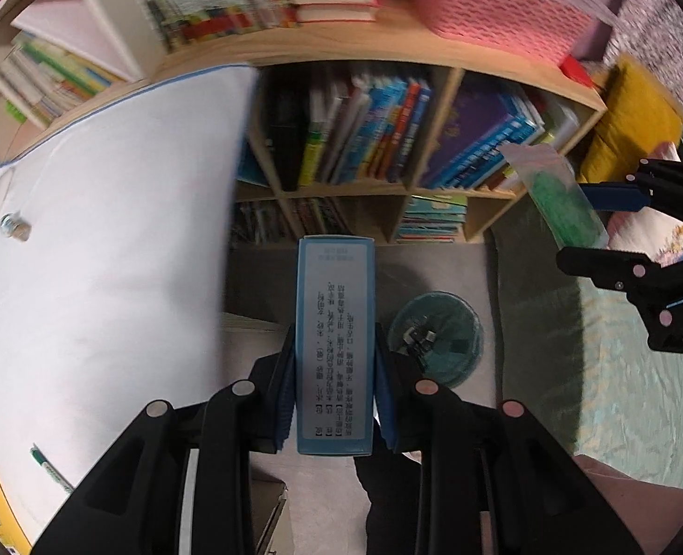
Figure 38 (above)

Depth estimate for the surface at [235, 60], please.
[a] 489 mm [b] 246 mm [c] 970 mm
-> b
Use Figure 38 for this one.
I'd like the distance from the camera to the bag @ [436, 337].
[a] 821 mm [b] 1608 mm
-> a
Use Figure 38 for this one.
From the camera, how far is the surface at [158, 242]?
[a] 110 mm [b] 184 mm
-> b
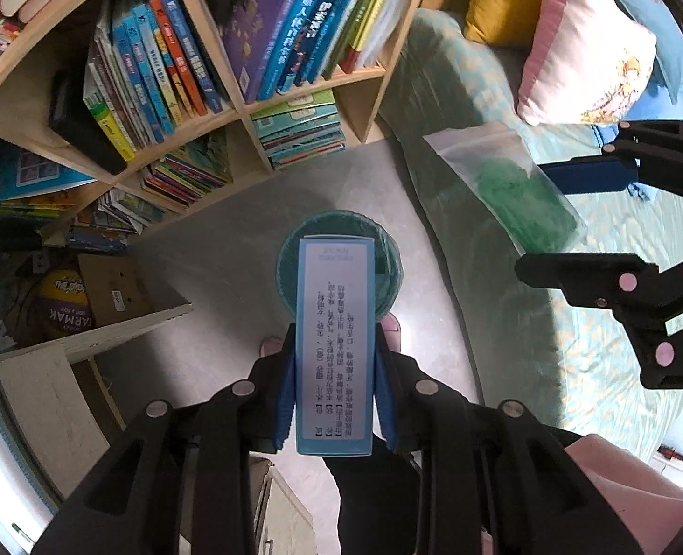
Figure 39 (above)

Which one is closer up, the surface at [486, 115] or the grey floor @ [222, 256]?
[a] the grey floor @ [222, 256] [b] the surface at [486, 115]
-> b
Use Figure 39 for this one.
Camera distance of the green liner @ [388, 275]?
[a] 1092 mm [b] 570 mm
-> b
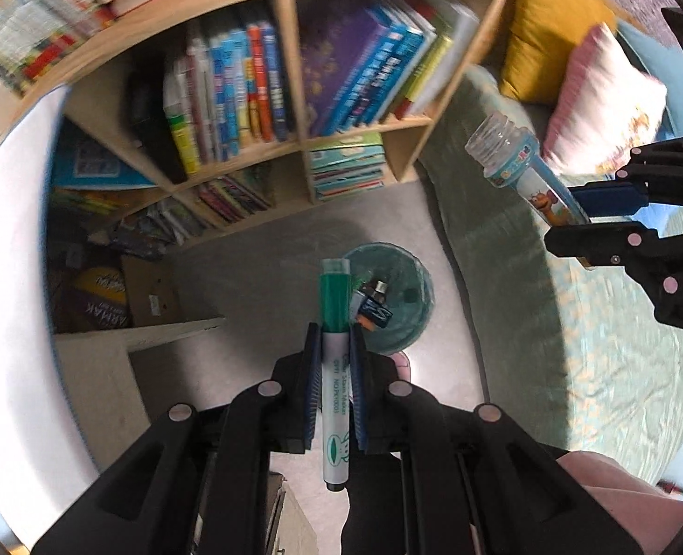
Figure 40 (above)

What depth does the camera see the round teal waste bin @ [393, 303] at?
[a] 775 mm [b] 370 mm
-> a
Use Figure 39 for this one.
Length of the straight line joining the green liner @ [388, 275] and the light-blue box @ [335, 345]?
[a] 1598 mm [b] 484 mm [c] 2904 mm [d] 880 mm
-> b
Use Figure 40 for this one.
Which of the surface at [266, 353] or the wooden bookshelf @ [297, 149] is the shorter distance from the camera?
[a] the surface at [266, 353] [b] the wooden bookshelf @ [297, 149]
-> b
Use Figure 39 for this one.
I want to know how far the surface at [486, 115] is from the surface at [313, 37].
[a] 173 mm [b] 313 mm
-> b
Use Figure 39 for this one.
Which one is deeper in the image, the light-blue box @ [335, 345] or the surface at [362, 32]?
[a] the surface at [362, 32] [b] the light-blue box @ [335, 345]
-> a
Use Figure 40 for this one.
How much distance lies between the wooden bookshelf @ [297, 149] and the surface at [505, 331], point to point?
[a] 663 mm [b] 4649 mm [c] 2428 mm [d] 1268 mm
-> a
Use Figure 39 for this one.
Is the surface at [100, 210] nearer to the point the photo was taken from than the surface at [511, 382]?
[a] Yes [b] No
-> a
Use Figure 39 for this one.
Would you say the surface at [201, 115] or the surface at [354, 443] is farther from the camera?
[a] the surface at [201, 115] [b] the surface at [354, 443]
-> a
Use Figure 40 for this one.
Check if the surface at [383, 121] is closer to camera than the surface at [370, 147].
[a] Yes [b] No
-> a
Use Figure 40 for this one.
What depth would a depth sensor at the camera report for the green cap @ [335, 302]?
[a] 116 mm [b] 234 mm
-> a
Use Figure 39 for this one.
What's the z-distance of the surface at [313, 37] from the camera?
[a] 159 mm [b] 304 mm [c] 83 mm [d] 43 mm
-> b
